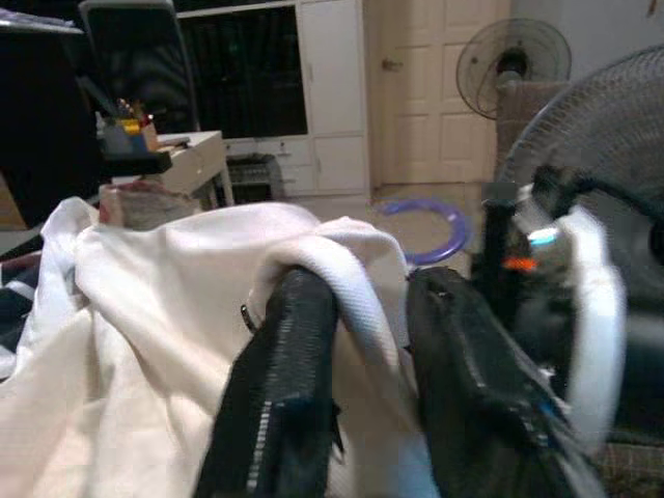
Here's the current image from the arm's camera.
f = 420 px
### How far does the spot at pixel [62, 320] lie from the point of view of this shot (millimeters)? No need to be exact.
Approximately 238 millimetres.

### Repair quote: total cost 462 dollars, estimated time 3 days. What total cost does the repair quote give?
The repair quote gives a total cost of 462 dollars.

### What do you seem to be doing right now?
Handling a piece of white cloth

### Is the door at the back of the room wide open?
No, the door is closed.

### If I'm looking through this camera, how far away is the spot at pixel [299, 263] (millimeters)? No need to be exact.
91 millimetres or so.

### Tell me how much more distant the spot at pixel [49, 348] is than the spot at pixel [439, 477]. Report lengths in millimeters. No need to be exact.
Depth difference is 137 millimetres.

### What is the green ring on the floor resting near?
The ring is purple, not green; it's near the cloth.

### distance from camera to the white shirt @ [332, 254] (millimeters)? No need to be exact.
Roughly 89 millimetres from the viewpoint.

